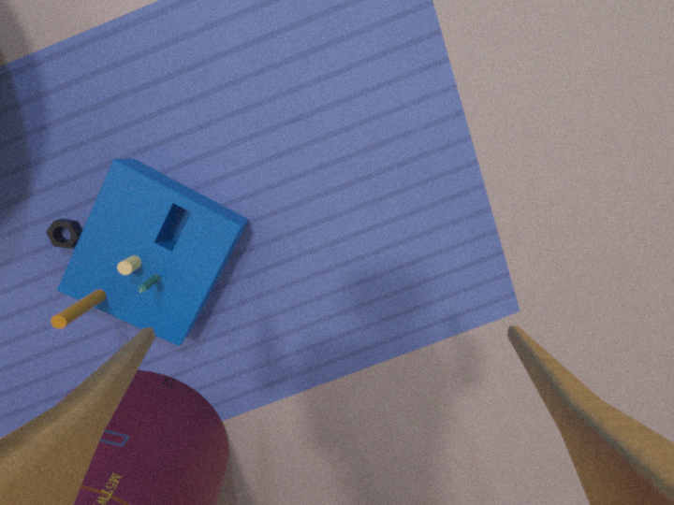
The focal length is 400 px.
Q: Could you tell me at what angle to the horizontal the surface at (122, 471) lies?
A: 89°
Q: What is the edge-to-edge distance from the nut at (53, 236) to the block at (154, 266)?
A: 0.8 centimeters
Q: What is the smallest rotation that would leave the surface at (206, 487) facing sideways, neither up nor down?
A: 1°
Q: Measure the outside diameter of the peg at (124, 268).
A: 0.8 centimeters
